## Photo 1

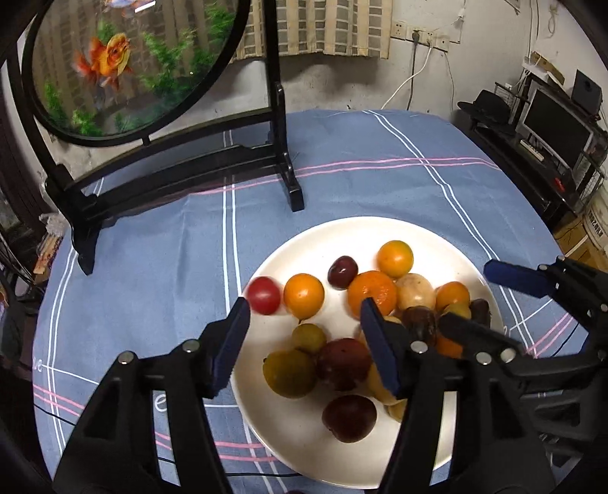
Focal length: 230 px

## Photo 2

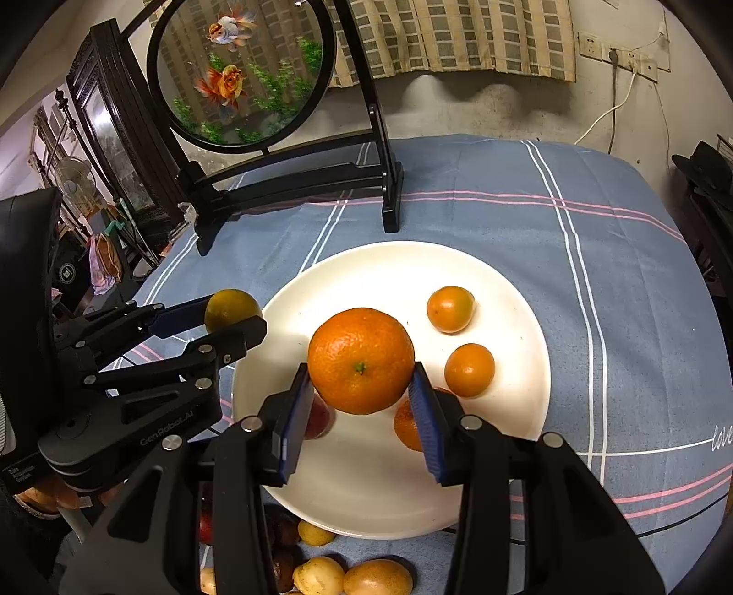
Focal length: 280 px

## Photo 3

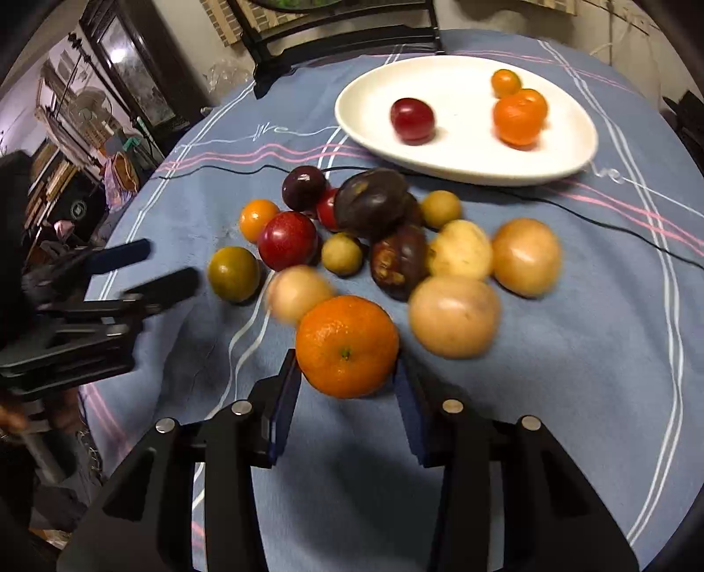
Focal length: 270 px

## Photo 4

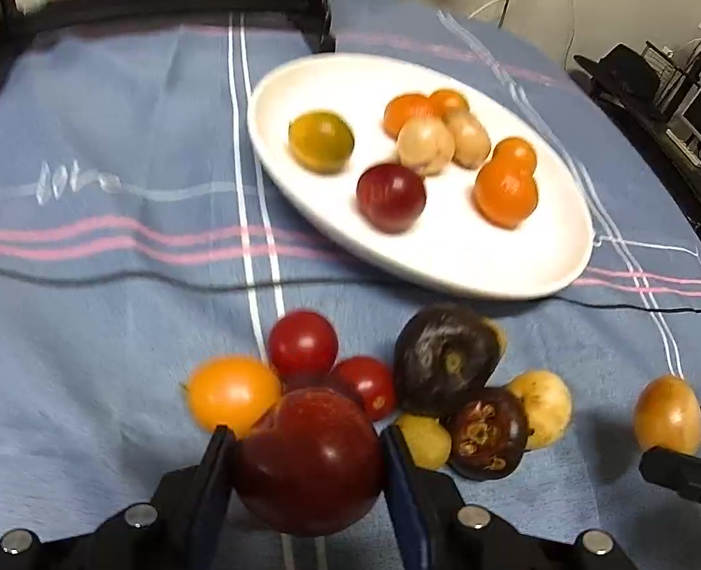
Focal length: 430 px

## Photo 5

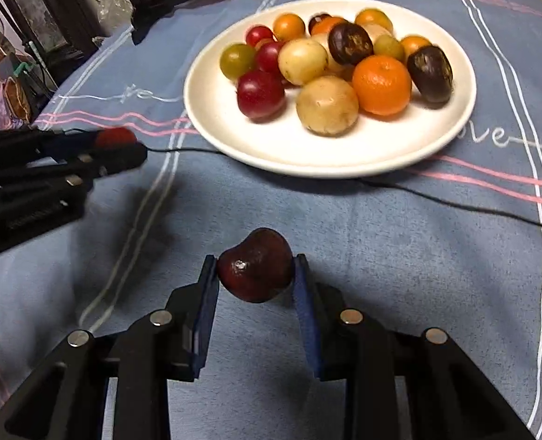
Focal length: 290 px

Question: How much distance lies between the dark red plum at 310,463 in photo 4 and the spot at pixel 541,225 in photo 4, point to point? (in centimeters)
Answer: 27.2 centimeters

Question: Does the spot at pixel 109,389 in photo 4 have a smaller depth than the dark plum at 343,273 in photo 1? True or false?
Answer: true

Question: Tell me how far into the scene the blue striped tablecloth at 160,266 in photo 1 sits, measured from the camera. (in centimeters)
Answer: 23.8 centimeters

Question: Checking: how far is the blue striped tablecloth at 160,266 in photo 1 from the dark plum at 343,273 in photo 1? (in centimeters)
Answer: 20.8 centimeters

